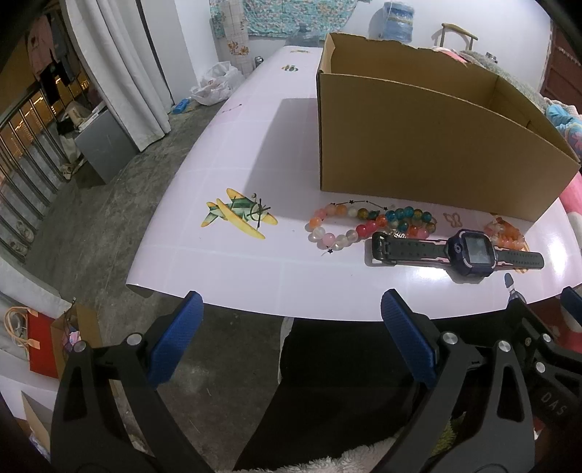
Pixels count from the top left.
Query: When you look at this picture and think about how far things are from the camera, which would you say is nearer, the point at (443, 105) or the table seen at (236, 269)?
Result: the point at (443, 105)
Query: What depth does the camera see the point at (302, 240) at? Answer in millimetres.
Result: 200 millimetres
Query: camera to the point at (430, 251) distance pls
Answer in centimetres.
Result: 18.0 centimetres
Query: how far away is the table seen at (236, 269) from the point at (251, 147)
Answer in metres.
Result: 0.166 metres
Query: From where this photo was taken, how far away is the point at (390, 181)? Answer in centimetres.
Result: 19.8 centimetres
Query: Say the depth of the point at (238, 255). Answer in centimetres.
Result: 19.6 centimetres
